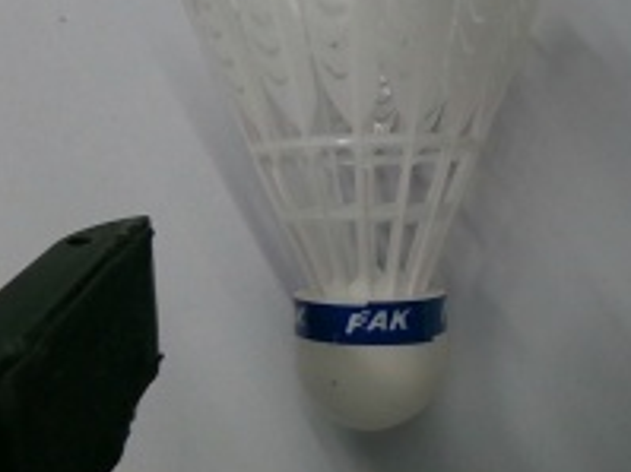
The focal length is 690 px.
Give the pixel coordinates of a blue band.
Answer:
[372, 324]

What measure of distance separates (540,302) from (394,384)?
0.035m

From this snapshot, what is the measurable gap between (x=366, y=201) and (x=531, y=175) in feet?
0.153

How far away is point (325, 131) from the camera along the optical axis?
0.331 feet

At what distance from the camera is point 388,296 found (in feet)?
0.352

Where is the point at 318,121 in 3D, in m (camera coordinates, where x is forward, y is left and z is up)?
(0.101, -0.001, 0.017)

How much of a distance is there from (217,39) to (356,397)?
0.060 meters

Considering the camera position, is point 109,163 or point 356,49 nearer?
point 356,49

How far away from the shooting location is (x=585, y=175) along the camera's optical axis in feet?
0.425

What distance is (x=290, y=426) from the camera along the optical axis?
129 millimetres

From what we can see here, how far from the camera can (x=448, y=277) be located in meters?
0.130

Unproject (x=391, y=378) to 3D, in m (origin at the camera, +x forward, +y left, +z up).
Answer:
(0.110, -0.012, -0.022)

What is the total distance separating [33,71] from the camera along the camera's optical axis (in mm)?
162

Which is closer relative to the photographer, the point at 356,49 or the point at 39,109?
the point at 356,49

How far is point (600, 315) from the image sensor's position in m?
0.123

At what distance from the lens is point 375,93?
0.096 meters

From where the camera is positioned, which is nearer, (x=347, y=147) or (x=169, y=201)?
(x=347, y=147)

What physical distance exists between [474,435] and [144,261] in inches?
2.66
